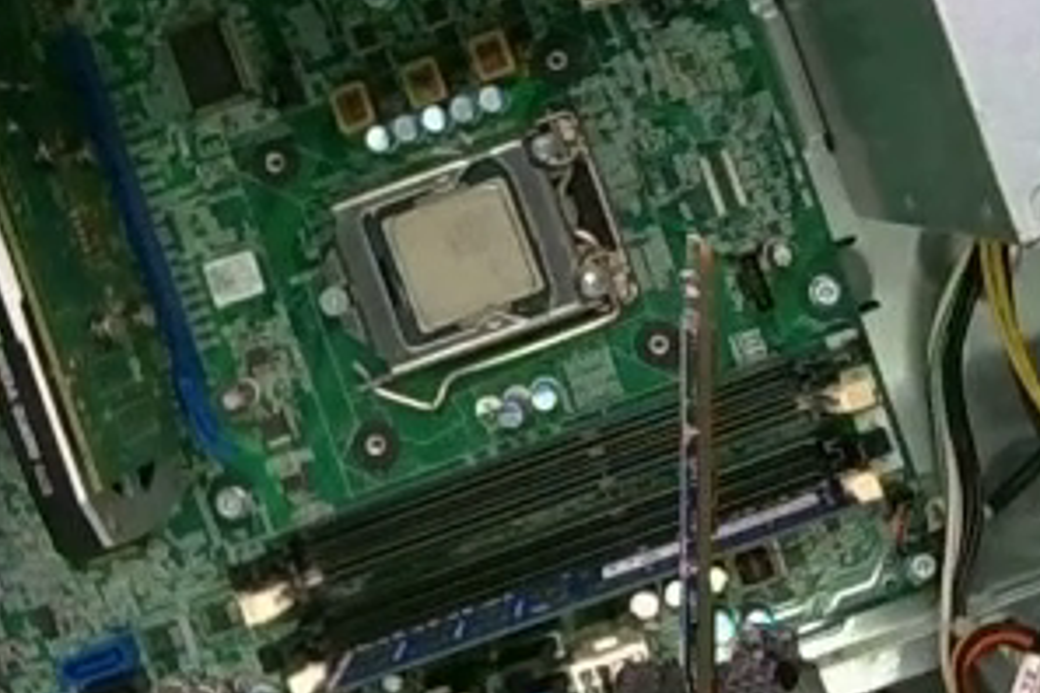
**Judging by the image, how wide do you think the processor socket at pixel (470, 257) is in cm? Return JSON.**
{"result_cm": 4.5}

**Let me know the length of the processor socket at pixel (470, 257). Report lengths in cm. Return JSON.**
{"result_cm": 6.7}

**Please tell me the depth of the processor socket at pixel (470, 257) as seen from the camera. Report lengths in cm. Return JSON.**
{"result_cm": 34.0}

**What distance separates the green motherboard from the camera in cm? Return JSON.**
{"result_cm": 34.7}

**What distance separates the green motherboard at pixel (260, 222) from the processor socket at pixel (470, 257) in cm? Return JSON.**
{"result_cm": 5.4}

